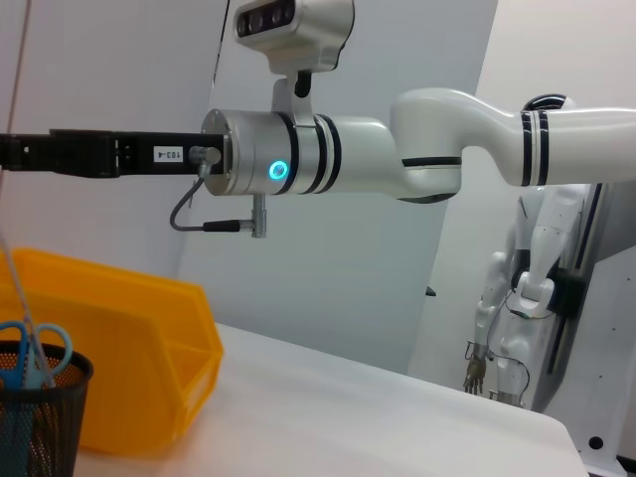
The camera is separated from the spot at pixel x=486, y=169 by 254 cm.
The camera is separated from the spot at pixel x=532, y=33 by 242 cm.
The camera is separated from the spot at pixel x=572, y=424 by 194 cm.
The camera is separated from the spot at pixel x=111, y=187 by 72 cm.
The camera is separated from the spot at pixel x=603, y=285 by 189 cm.
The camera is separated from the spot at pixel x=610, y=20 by 239 cm.
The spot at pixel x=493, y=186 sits 254 cm from the camera.
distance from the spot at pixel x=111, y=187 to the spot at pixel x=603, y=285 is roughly 164 cm
